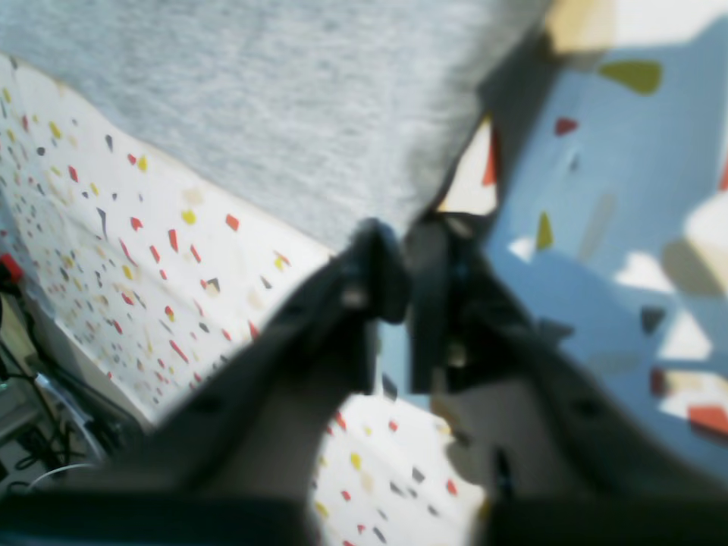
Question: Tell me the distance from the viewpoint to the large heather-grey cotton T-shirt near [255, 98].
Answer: The range from the camera to the large heather-grey cotton T-shirt near [255, 98] is 13.0 cm.

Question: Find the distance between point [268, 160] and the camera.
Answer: Looking through the camera, point [268, 160] is about 14.0 cm away.

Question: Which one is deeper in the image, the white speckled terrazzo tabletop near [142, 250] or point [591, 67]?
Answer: Ranking point [591, 67] and the white speckled terrazzo tabletop near [142, 250] by depth, the farther comes out as the white speckled terrazzo tabletop near [142, 250].

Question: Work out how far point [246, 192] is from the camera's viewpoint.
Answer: Along the camera's viewing axis, point [246, 192] is 15.6 cm out.

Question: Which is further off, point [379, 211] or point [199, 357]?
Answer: Comparing point [379, 211] with point [199, 357], the object at greater depth is point [199, 357].

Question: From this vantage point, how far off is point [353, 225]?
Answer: Along the camera's viewing axis, point [353, 225] is 12.7 cm out.

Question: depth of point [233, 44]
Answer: In camera coordinates, point [233, 44] has a depth of 12.5 cm.

